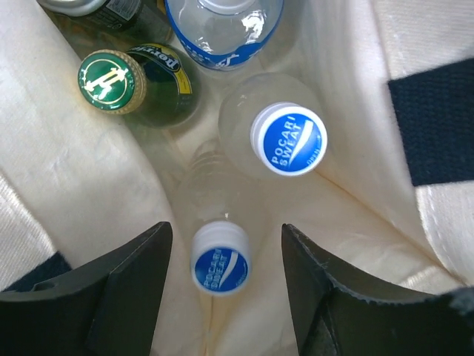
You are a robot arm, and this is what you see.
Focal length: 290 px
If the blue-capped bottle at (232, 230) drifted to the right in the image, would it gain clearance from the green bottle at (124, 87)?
yes
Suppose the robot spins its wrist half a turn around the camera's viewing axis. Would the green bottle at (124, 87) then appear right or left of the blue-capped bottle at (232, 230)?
right
